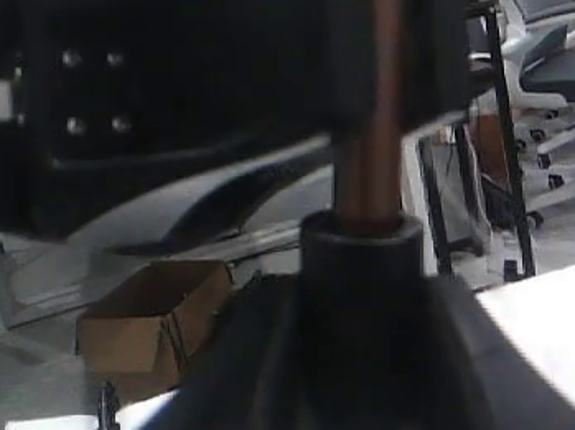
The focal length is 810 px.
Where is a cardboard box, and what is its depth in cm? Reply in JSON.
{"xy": [139, 338], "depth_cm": 197.8}
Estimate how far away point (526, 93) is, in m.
2.60
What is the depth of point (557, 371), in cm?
62.5
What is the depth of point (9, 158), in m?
0.15
